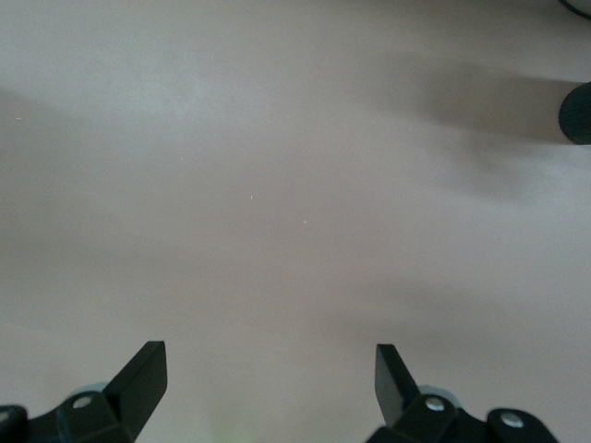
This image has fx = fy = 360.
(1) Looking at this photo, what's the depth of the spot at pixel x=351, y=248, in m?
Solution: 0.604
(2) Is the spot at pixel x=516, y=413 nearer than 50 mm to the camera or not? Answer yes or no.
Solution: No.
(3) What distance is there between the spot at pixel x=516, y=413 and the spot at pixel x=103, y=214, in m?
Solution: 0.646
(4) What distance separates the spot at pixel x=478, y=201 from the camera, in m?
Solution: 0.587
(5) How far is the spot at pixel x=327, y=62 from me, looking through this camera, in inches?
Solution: 22.0
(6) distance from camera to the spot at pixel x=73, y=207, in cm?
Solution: 60.7
